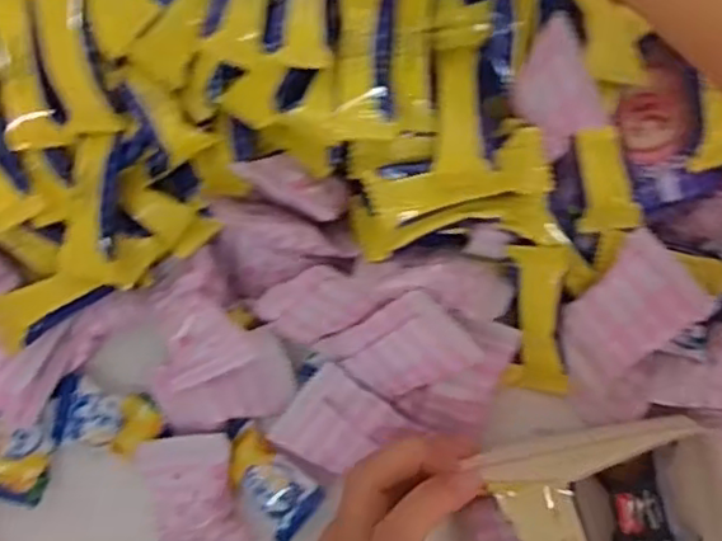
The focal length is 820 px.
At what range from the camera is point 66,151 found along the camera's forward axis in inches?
14.03

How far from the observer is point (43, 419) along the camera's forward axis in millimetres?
383

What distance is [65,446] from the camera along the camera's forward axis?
1.261 feet

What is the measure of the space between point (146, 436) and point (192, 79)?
16.2 centimetres

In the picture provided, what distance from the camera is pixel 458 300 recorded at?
32.3 cm

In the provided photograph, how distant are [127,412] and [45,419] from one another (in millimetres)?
38

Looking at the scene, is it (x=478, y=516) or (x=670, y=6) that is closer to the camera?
(x=670, y=6)

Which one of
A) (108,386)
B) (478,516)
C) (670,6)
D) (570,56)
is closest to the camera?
(670,6)

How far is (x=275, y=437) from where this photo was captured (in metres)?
0.367

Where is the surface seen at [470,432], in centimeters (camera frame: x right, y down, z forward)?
(4.9, 7.1, 35.7)

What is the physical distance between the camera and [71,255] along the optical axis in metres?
0.352

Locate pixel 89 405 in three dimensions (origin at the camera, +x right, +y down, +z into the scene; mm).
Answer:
(-123, 62, 382)

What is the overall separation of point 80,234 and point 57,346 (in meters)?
0.060

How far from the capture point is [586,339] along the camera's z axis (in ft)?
1.115

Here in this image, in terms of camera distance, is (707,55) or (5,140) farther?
(5,140)

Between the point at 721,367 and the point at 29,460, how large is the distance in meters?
0.306

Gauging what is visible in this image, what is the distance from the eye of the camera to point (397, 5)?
31.6 centimetres

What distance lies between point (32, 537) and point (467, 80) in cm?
29.0

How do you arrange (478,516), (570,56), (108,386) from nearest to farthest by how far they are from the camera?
(570,56), (478,516), (108,386)

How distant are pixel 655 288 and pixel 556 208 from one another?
5.3 centimetres

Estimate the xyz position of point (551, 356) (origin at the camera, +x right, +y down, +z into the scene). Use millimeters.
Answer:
(81, 37, 347)

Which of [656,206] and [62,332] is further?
[62,332]

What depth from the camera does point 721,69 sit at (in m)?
0.244
